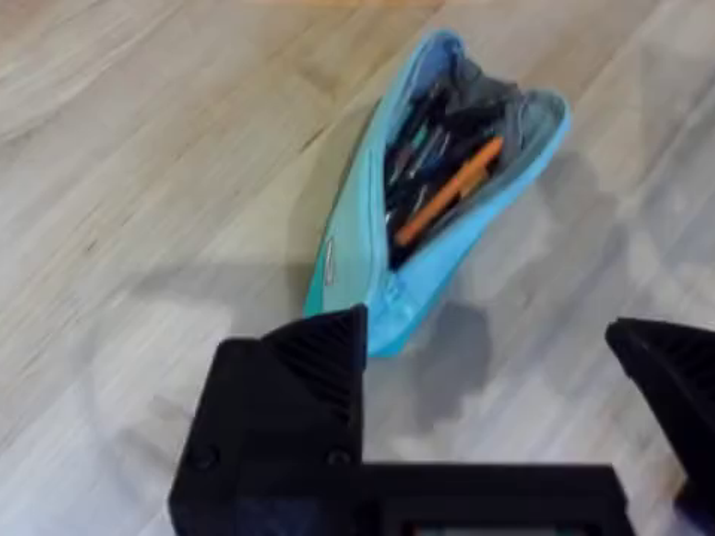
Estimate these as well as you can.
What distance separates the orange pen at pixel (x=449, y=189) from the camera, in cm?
38.2 centimeters
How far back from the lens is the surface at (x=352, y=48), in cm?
42.6 centimeters
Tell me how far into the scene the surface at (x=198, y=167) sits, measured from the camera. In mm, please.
393 millimeters
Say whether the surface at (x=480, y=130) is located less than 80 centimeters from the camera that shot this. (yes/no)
Yes
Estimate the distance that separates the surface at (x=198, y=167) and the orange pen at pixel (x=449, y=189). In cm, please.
17.9 centimeters
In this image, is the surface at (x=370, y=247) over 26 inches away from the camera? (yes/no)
No
